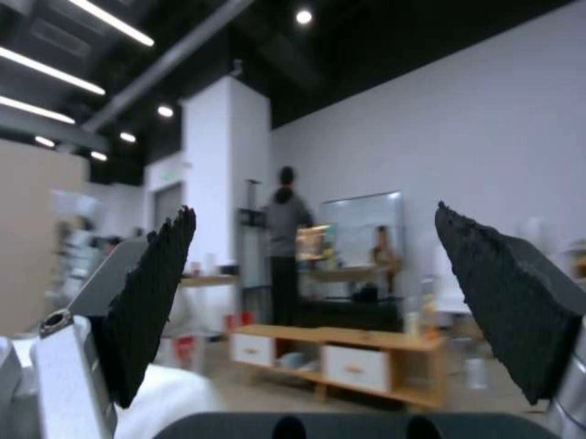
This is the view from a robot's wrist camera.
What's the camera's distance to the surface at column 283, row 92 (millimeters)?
The camera is 6184 mm from the surface at column 283, row 92.
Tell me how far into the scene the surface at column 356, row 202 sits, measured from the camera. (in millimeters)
Around 5175 mm.
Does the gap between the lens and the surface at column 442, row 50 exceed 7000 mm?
No.
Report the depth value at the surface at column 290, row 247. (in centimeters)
It's roughly 317.6 cm from the lens.
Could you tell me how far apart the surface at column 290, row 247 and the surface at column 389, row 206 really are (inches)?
It comes to 91.6 in.
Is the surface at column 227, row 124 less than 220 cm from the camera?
No.
